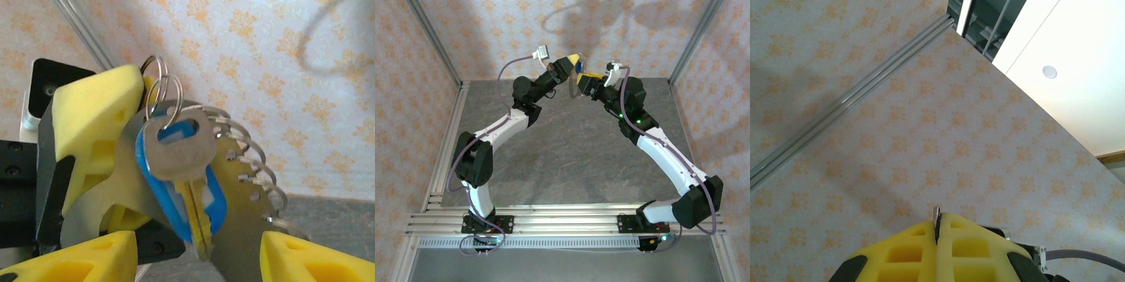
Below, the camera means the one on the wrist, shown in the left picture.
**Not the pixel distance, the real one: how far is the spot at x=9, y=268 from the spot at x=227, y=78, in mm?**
Just about 549mm.

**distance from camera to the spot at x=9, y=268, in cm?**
Somewhere near 6.9cm.

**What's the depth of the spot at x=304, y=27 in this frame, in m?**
It's roughly 0.419m from the lens.

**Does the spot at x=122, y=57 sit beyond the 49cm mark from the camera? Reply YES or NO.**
YES.

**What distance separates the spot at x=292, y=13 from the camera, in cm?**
It's 41.8cm away.

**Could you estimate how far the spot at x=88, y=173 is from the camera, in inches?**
It's 4.0in away.

